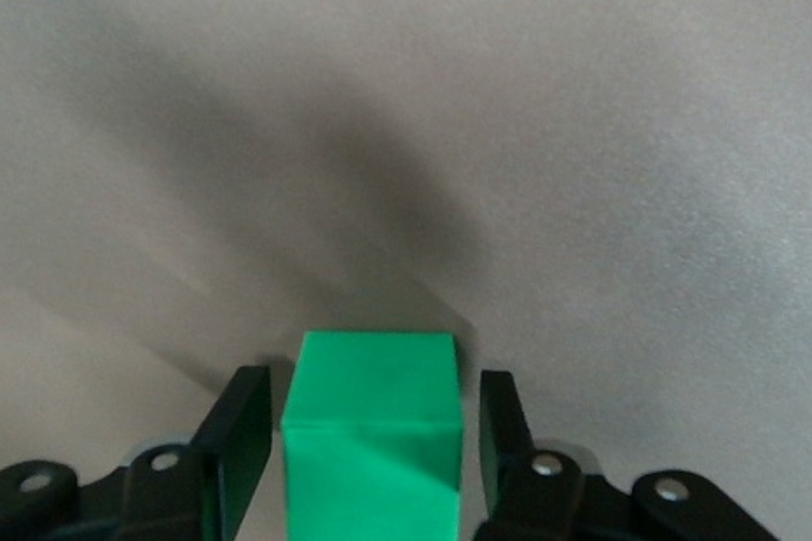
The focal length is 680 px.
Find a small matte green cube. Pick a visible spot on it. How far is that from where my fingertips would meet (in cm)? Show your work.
Where the fingertips would meet: pixel (373, 434), depth ≈ 16.4 cm
Small matte green cube: pixel (372, 468), depth ≈ 12.0 cm
Forward = object depth − fingertip depth = 12.0 − 16.4 = -4.4 cm
Right of the fingertips ≈ 0.3 cm
Down from the fingertips ≈ -1.1 cm
Total distance = √(forward² + right² + down²) = √((-4.4)² + 0.3² + (-1.1)²) = 4.5 cm
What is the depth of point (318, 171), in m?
0.15
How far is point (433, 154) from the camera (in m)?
0.14
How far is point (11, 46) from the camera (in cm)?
13.9
